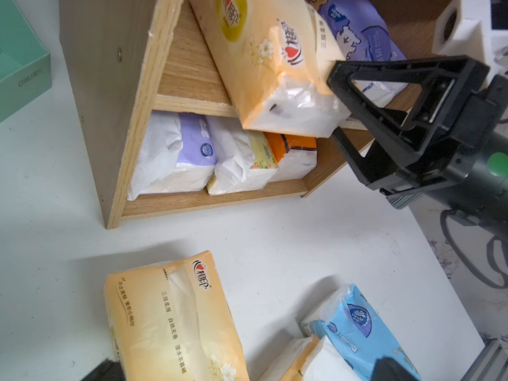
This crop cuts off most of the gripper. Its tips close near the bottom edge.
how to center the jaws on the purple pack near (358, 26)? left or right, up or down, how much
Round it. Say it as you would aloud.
Right by eleven centimetres and up by thirteen centimetres.
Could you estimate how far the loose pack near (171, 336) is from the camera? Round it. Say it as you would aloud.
Twenty-two centimetres.
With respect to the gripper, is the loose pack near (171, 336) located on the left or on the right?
Left.
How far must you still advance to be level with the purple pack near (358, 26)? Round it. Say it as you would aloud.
Twenty-six centimetres.
